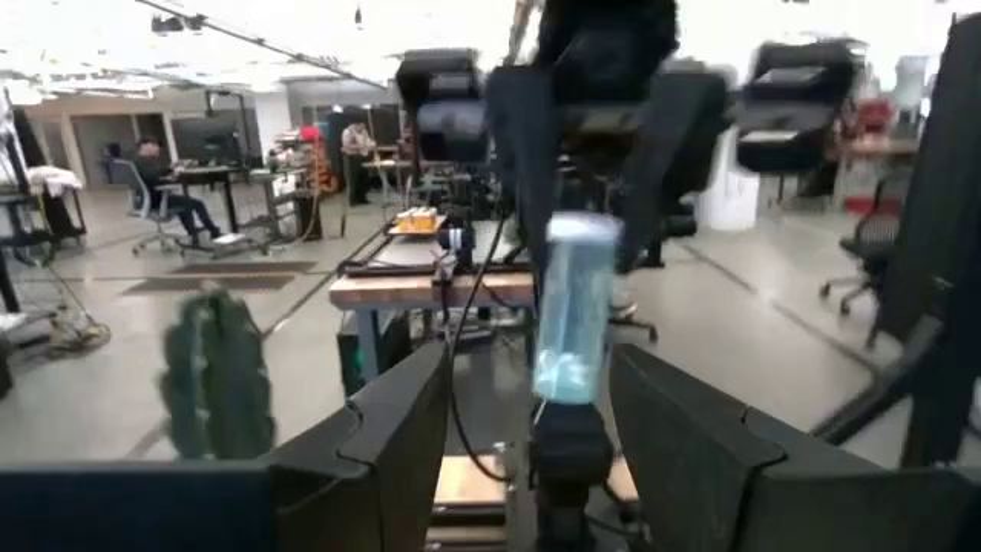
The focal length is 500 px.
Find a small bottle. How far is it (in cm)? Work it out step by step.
Location: (584, 232)
Edges: (567, 402), (585, 213)
Span in pixels = √((585 - 567)² + (402 - 213)²) = 190 px
Actual span ≈ 5.5 cm
Distance = focal length · actual span / span in pixels = 500 · 5.5 / 190 = 14.5 cm
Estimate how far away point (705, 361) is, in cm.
268.7
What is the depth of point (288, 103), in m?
5.249
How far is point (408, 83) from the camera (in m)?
0.230
